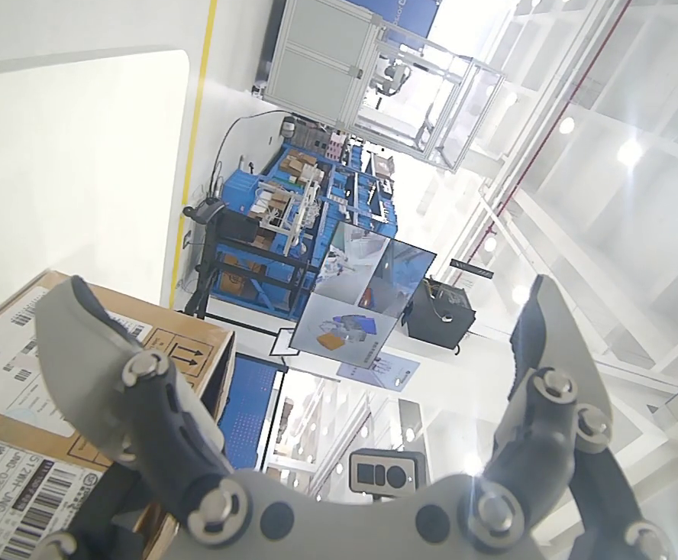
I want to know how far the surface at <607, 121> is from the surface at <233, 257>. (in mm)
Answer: About 8021 millimetres
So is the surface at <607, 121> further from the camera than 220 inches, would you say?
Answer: Yes
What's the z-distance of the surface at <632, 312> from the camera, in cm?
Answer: About 604.7 centimetres
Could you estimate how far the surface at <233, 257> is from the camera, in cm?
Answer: About 345.2 centimetres
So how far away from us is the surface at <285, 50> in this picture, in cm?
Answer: About 292.0 centimetres
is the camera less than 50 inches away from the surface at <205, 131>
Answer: No
